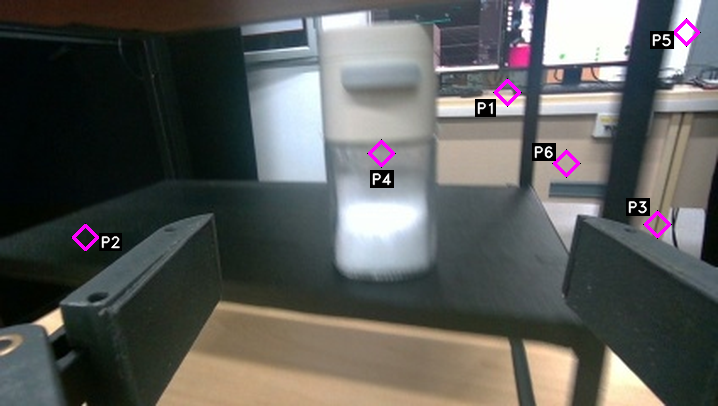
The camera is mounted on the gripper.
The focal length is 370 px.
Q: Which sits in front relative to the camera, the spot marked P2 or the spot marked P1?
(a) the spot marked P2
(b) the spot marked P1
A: a
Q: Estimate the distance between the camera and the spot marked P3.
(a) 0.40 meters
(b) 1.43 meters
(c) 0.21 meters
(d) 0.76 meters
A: b
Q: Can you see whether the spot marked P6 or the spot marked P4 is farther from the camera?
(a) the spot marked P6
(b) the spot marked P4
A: a
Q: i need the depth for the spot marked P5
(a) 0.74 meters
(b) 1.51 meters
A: b
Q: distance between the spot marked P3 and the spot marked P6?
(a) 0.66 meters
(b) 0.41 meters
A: b
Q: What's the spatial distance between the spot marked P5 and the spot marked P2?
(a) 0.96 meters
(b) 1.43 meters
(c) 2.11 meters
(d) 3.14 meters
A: c
